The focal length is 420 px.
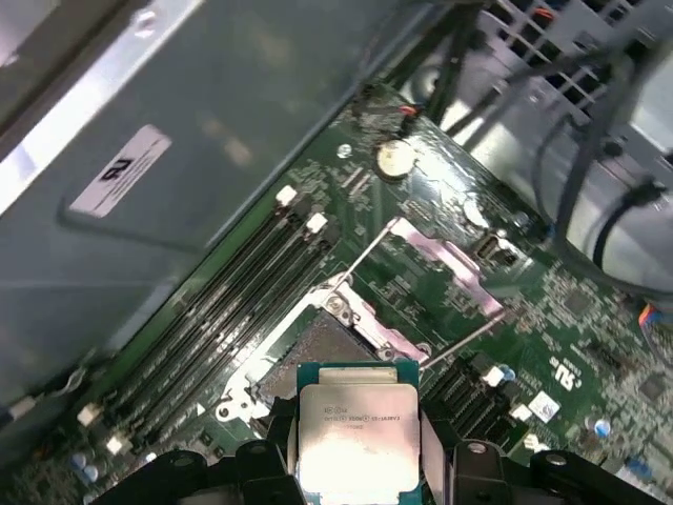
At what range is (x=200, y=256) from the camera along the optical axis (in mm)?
220

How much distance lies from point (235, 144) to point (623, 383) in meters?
0.228

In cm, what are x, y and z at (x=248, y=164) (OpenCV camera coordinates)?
(-3.9, -4.2, 18.7)

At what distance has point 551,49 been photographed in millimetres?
213

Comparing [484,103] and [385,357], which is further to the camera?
[484,103]

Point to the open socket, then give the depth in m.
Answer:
(321,352), 0.219 m

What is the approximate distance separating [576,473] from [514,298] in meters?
0.136

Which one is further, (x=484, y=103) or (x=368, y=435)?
(x=484, y=103)

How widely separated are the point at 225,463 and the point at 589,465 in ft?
0.288

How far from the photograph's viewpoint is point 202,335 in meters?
0.223

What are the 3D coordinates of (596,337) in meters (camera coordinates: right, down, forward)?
(0.139, 0.042, 0.220)

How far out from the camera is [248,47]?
0.122 metres

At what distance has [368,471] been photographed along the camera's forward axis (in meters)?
0.144

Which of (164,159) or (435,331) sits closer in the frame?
(164,159)

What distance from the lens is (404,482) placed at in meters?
0.144

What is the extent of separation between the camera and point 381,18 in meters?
0.186

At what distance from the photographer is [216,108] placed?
0.433ft

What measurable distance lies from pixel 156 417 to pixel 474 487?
0.186m
